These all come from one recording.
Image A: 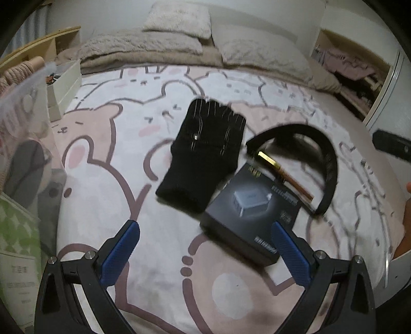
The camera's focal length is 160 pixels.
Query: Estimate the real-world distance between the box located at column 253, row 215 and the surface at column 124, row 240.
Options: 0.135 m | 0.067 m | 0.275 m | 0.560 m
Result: 0.135 m
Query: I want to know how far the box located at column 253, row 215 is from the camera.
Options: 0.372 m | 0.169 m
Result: 0.169 m
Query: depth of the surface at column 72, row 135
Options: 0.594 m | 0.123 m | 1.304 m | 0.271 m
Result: 0.271 m
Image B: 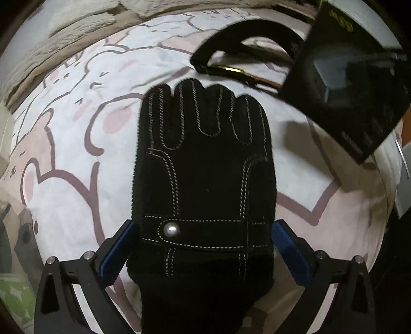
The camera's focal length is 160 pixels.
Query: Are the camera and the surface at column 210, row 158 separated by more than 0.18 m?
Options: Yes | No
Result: No
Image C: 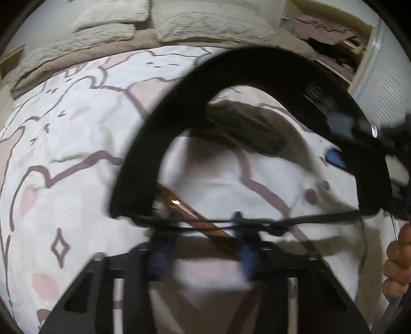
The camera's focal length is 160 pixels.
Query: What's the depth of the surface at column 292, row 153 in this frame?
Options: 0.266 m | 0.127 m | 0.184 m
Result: 0.184 m
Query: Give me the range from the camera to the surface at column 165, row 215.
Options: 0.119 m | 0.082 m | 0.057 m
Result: 0.119 m
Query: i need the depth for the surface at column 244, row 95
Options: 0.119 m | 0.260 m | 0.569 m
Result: 0.260 m
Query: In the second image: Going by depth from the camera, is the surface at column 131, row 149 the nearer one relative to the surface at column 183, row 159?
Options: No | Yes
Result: No
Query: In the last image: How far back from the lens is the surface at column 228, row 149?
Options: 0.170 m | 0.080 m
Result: 0.170 m
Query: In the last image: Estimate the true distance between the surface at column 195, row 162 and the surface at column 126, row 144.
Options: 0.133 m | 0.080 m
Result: 0.080 m
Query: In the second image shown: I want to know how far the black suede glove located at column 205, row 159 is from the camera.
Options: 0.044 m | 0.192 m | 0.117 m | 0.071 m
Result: 0.117 m
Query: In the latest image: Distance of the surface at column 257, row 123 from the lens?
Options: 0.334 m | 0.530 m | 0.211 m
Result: 0.211 m
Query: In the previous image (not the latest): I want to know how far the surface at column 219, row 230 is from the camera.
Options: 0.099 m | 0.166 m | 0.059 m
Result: 0.099 m
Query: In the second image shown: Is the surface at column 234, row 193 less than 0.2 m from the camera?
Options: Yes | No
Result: Yes
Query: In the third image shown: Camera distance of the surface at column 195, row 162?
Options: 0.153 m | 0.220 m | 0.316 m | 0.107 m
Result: 0.153 m
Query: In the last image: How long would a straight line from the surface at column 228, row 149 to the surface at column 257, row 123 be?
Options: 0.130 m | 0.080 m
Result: 0.080 m
